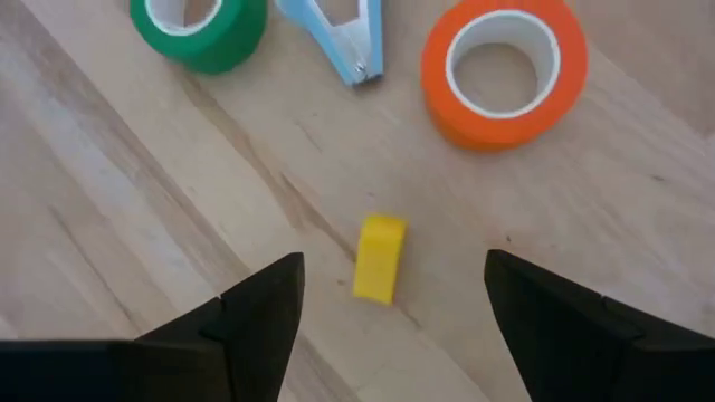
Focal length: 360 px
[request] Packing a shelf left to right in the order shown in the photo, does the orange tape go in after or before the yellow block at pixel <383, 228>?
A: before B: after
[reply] B: after
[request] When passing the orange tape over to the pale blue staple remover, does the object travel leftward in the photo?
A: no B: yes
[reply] B: yes
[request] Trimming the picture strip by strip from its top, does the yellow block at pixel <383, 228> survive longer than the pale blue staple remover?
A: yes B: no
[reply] A: yes
